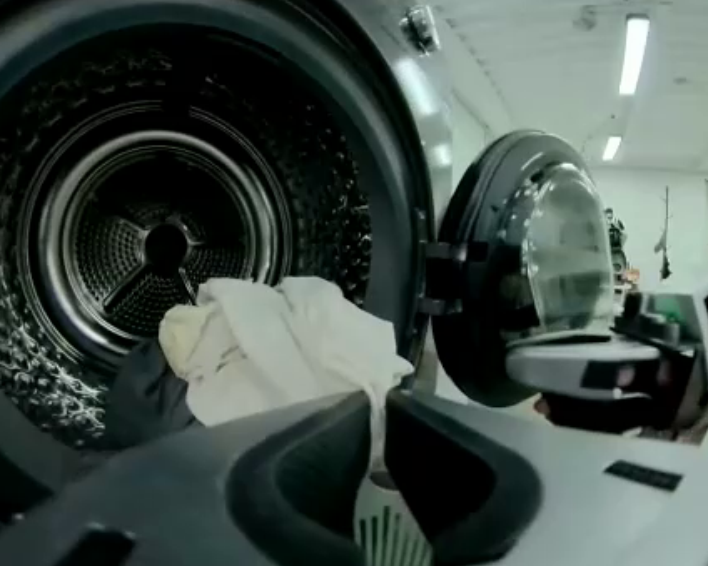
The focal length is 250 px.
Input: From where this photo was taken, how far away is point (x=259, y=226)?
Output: 59.6 centimeters or so.
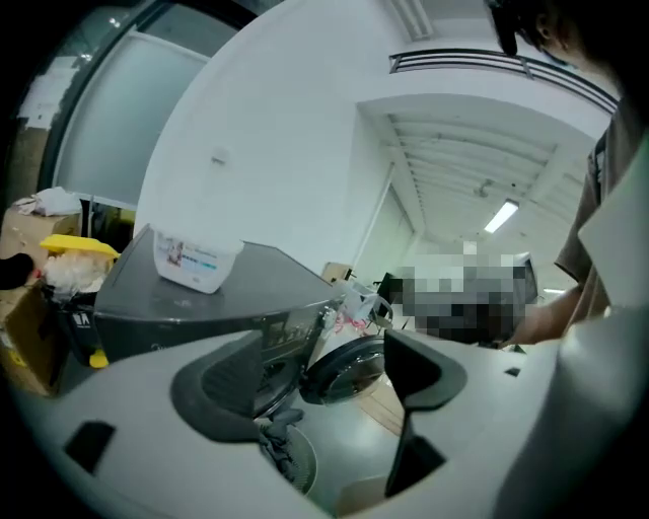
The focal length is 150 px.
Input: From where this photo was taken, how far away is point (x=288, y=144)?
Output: 92.7 centimeters or so.
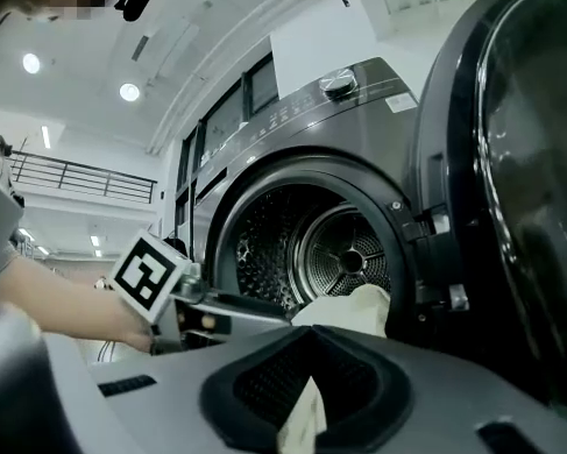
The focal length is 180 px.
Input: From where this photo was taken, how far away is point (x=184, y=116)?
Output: 383.5 centimeters or so.
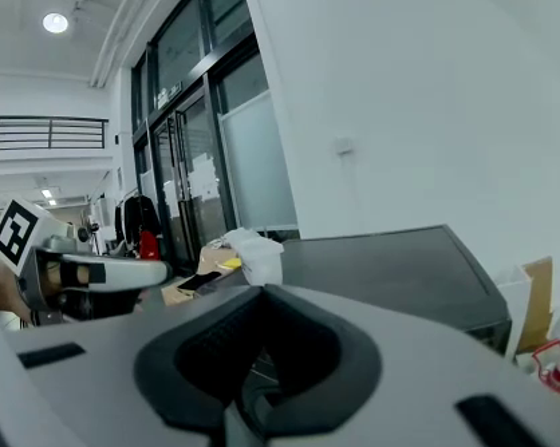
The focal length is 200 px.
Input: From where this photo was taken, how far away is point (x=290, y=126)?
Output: 113.0 centimeters or so.
